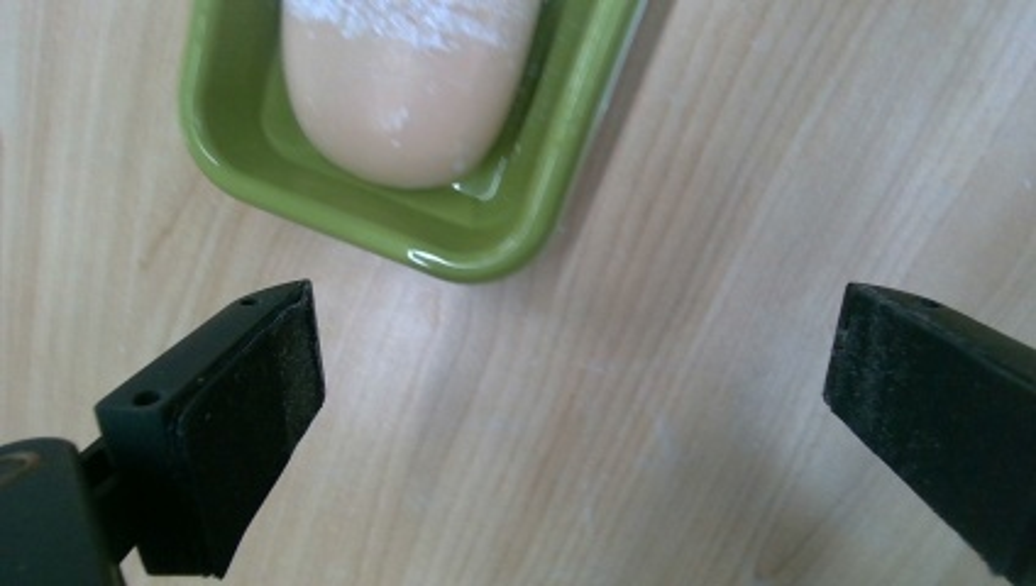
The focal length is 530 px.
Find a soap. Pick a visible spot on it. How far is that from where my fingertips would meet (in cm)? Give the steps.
Where the fingertips would meet: pixel (565, 302), depth ≈ 11.2 cm
Soap: pixel (404, 84), depth ≈ 11.3 cm
Ahead = object depth - fingertip depth = 11.3 - 11.2 = 0.1 cm
Right of the fingertips ≈ -3.4 cm
Down from the fingertips ≈ -4.7 cm
Distance = sqrt(ahead^2 + right^2 + down^2) = sqrt(0.1^2 + (-3.4)^2 + (-4.7)^2) = 5.8 cm
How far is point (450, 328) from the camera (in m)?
0.164
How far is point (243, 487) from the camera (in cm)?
7.2
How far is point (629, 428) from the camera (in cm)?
16.4
